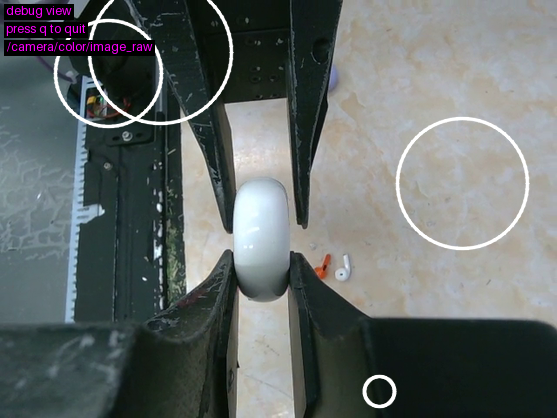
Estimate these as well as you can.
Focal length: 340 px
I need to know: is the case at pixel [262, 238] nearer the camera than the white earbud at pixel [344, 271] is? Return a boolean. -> True
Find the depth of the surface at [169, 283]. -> 437 mm
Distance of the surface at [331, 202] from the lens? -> 435 mm
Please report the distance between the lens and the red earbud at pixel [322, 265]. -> 409 mm
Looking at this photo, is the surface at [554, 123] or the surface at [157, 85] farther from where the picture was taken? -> The surface at [157, 85]
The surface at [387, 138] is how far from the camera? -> 450 mm
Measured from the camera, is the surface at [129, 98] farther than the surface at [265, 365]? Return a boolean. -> True
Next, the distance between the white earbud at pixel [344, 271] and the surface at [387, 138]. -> 186 mm
